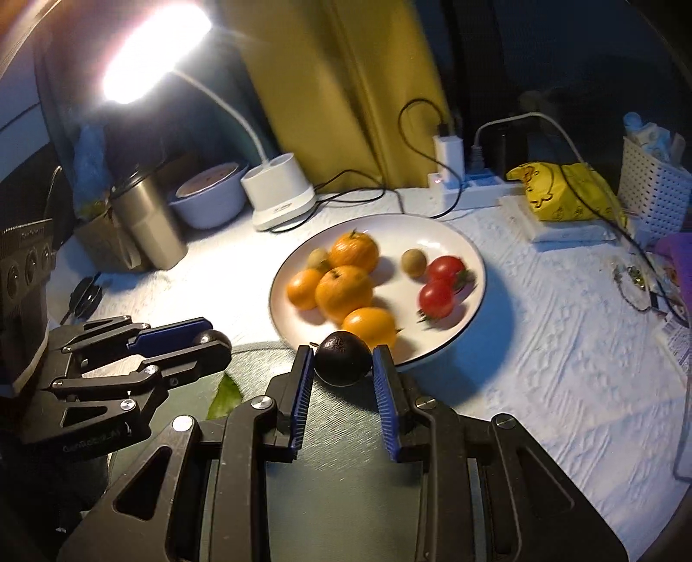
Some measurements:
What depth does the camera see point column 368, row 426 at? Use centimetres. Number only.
14.8
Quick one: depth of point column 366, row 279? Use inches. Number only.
7.7
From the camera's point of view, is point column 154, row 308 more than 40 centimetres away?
No
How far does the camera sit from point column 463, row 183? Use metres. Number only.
0.297
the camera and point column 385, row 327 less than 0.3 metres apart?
Yes
